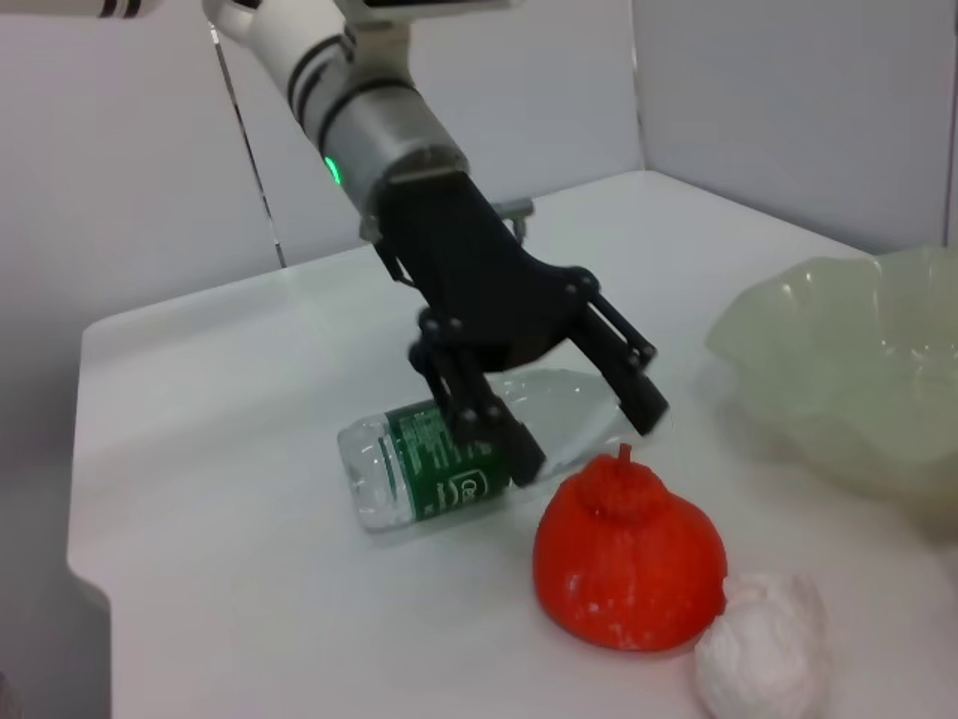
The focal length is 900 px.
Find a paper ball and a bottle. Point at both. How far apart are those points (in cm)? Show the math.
Paper ball: pixel (764, 649), depth ~ 33.2 cm
Bottle: pixel (436, 463), depth ~ 46.9 cm
Offset in the image plane ~ 13.7 cm
Depth offset = 46.9 - 33.2 = 13.7 cm
Total distance = sqrt(offset in the image plane**2 + depth offset**2) = sqrt(13.7**2 + 13.7**2) = 19.4 cm
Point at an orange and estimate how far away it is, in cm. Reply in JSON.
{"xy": [629, 559], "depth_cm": 37.5}
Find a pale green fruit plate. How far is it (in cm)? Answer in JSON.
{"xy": [838, 361], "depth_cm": 55.2}
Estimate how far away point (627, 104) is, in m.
0.967
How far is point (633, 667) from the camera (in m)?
0.384
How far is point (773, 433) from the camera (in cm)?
51.7
